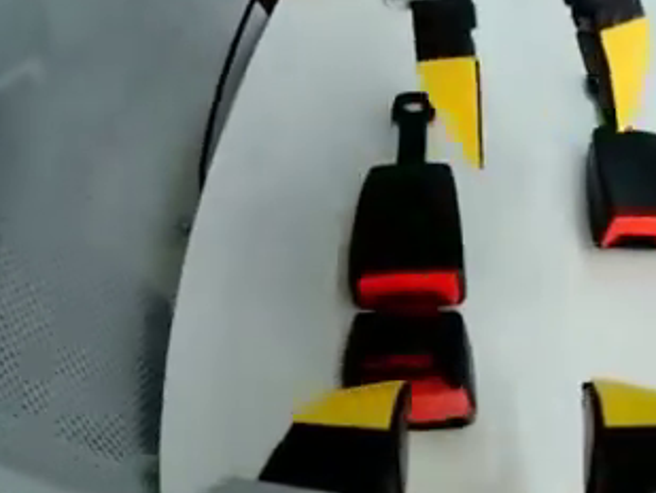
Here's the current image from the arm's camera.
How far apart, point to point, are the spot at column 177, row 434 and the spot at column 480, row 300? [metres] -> around 0.161 m
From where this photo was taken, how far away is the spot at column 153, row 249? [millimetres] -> around 272 mm
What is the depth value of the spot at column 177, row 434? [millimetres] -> around 197 mm
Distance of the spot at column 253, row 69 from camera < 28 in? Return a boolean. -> true
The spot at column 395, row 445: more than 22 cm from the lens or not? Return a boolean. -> false
